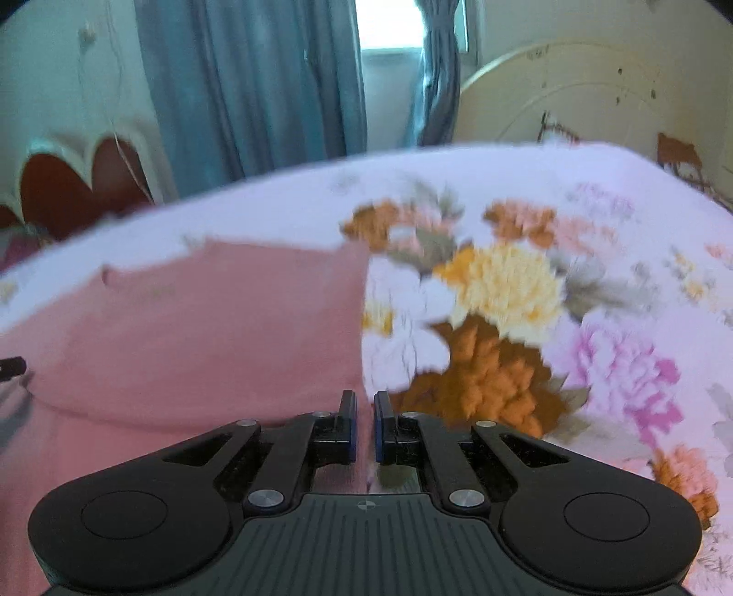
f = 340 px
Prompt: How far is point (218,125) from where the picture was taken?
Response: 110.6 cm

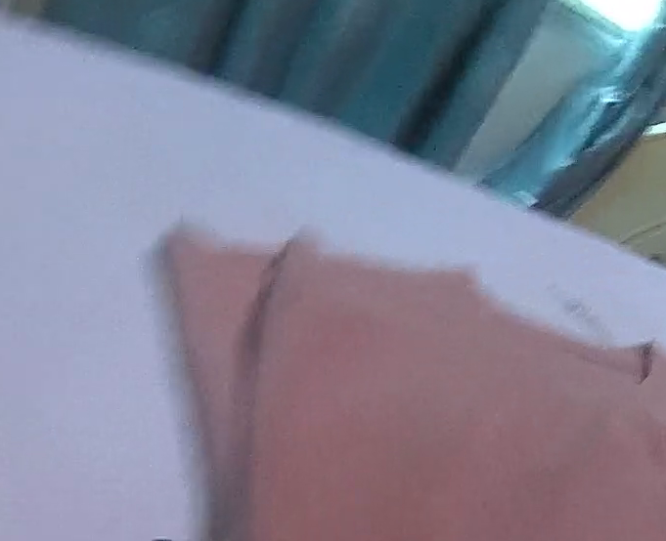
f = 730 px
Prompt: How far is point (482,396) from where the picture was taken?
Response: 35.5 cm

